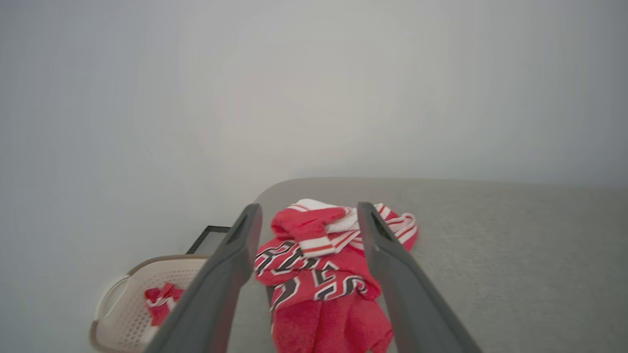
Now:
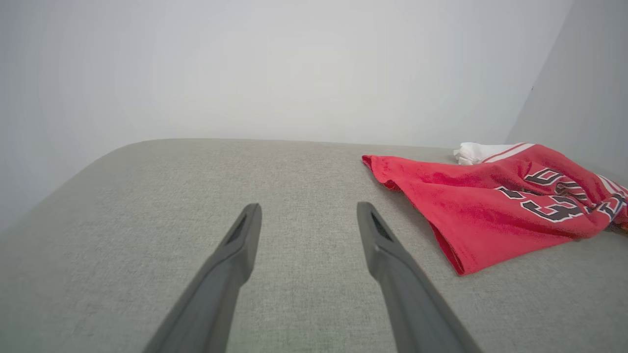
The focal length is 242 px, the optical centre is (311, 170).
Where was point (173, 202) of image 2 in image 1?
hidden
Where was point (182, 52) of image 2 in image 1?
[326, 101]
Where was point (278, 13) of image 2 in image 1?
[428, 55]
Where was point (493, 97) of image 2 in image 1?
out of view
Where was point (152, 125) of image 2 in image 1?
[293, 165]
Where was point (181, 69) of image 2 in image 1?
[323, 116]
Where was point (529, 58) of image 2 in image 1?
out of view
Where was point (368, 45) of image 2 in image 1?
[534, 76]
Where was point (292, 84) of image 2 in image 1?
[434, 123]
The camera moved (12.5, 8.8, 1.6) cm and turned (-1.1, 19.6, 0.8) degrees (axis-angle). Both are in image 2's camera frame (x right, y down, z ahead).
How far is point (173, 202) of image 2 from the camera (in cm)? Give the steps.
Same point in image 1: hidden, so can't triangulate
Estimated depth ≈ 28.8 cm
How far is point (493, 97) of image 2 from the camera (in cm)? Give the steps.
Same point in image 1: out of view, so can't triangulate
Estimated depth ≈ 63.6 cm
